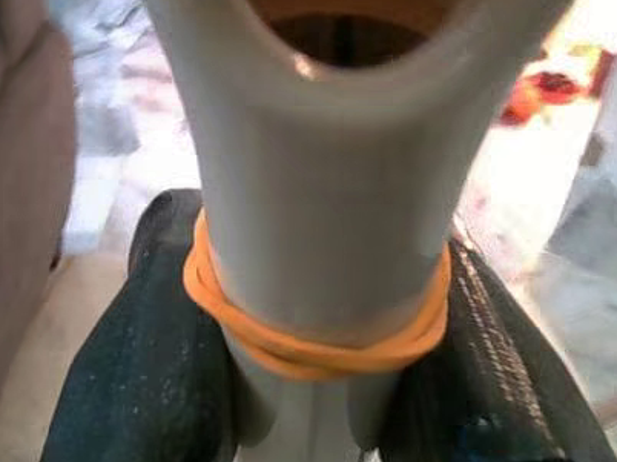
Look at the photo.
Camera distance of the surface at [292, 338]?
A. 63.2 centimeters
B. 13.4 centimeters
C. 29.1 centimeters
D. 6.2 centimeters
D.
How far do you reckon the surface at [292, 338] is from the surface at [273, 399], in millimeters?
10 millimeters
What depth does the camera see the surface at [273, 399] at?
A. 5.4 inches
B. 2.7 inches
B.
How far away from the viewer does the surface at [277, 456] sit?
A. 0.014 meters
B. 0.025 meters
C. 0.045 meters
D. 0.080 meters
D.
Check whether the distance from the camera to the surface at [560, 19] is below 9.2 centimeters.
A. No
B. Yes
B.
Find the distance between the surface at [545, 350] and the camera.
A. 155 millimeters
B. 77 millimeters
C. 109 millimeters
B.
